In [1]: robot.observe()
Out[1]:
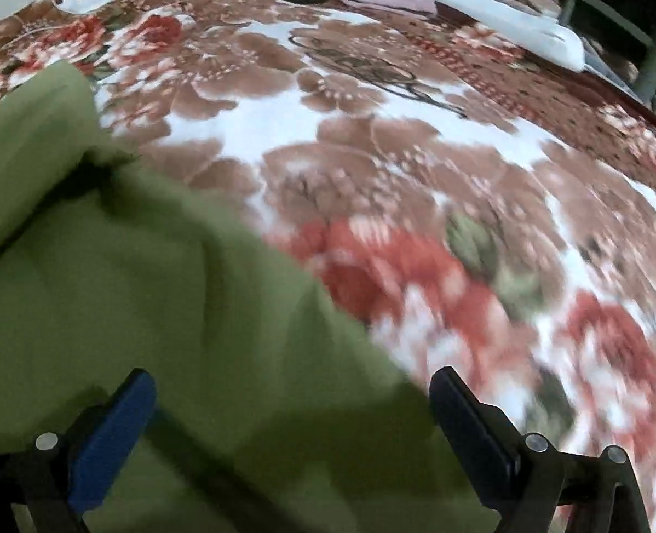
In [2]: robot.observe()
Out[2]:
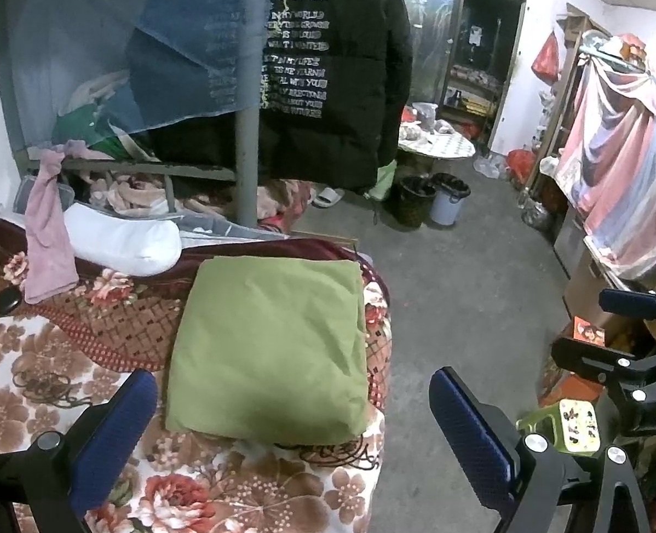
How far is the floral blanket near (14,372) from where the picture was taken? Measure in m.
0.457m
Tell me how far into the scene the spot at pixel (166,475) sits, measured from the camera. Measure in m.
0.409m
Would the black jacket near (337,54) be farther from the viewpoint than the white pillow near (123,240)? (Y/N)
N
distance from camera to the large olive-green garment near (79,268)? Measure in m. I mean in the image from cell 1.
0.133m
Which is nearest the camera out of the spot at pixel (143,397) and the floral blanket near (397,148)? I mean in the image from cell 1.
the spot at pixel (143,397)
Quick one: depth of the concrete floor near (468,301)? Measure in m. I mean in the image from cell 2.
1.673m
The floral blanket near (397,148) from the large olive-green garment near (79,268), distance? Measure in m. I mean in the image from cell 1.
0.211m
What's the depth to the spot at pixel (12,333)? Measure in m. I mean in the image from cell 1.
0.108m
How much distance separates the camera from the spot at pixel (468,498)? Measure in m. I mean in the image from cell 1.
0.105m
